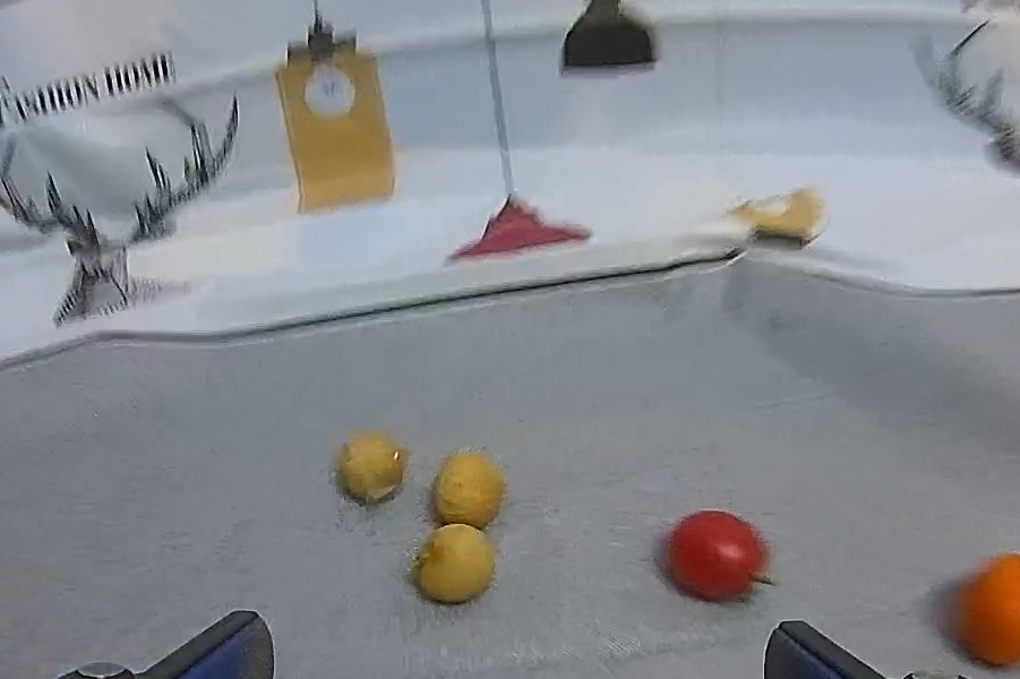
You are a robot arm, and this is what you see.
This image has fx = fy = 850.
**Question:** The cherry tomato located at (711, 556) gets reached by a sideways scan starting at the image centre if the scan goes which way, left or right?
**Answer:** right

**Question:** Splitting the image down the middle and listing items per half, on which half's list, left or right, does the cherry tomato located at (711, 556) not appear?
**Answer:** left

